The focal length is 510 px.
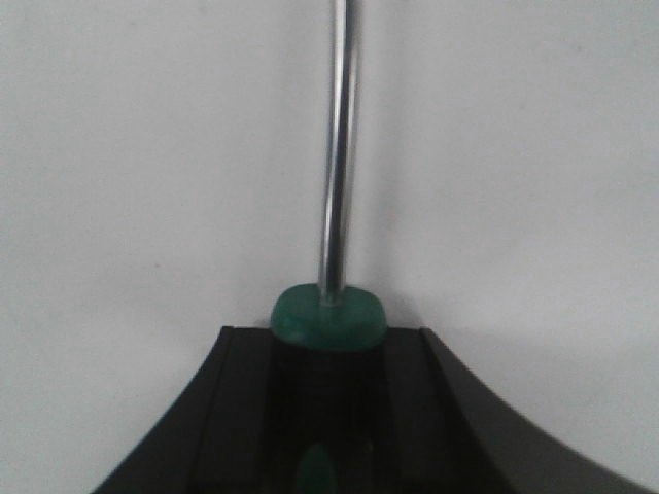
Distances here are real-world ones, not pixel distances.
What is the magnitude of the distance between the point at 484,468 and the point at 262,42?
8.9 centimetres

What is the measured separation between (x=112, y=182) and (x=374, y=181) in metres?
0.062

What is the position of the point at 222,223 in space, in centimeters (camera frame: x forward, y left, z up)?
(12.2, 2.5, 0.1)

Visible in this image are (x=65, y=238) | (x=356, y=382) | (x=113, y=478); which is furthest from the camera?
(x=65, y=238)

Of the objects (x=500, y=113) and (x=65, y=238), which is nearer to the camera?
(x=500, y=113)

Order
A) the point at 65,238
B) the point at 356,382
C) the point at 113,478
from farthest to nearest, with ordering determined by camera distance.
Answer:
the point at 65,238 → the point at 356,382 → the point at 113,478

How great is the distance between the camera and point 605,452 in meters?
0.127

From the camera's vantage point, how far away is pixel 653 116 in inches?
4.09

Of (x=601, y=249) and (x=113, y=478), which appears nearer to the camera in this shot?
(x=113, y=478)

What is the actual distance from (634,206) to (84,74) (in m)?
0.124

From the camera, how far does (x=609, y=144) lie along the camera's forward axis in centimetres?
10.7

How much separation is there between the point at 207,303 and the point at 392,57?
73 mm

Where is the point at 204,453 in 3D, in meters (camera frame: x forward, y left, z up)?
(0.074, 0.018, -0.032)

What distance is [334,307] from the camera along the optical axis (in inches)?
4.27

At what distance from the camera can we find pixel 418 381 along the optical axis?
9.6 cm

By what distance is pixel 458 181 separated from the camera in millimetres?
112

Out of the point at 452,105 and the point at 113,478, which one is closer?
the point at 113,478

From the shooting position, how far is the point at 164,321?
0.432 ft

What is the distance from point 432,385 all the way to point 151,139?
0.081 m

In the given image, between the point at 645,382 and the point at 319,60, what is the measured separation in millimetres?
105

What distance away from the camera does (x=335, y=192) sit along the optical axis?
11.0 cm

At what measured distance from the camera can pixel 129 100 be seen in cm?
11.6

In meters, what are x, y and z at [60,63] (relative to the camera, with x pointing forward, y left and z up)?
(0.116, 0.060, 0.037)
